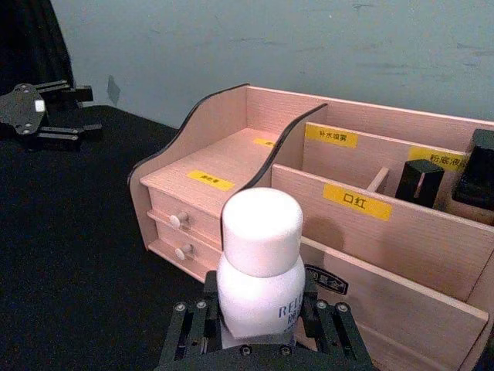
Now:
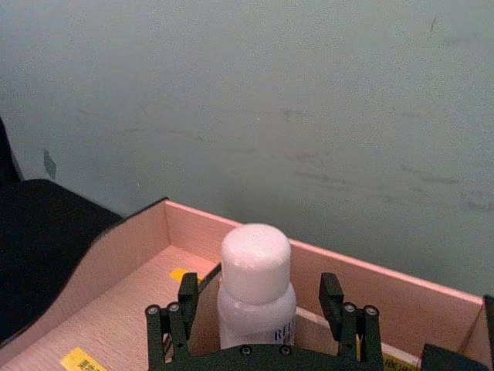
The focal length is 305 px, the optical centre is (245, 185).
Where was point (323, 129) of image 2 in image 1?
[389, 18]
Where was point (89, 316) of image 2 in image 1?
[198, 157]
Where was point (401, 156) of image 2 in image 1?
[459, 34]
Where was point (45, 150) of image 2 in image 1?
[110, 75]
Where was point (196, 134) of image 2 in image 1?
[268, 39]
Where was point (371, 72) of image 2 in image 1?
out of view
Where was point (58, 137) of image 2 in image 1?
[125, 61]
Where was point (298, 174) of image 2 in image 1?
[361, 65]
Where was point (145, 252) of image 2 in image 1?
[230, 126]
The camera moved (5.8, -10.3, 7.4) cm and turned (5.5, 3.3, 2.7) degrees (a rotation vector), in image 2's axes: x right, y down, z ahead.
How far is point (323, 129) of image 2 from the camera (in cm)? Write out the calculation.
In image 1: (389, 18)
Lens distortion: small
Corrected for the turn = (389, 18) rotated by (-5.5, -3.3, -2.7) degrees = (355, 52)
Shift in y = 52 - 129 = -77 px
Pixels from centre = 52 - 185 = -133 px
Depth = (focal length * move down - pixels from centre * move ahead) / shift = (305 * (-10.3) - (-133) * 7.4) / (-77) = (-3141.5 - (-984.2)) / (-77) = -2157.3 / (-77) = 28.0 cm
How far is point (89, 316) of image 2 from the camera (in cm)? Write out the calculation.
In image 1: (198, 157)
Lens distortion: small
Corrected for the turn = (198, 157) rotated by (-5.5, -3.3, -2.7) degrees = (179, 189)
Shift in y = 189 - 316 = -127 px
Pixels from centre = 189 - 185 = 4 px
Depth = (focal length * move down - pixels from centre * move ahead) / shift = (305 * (-10.3) - 4 * 7.4) / (-127) = (-3141.5 - 29.6) / (-127) = -3171.1 / (-127) = 25.0 cm
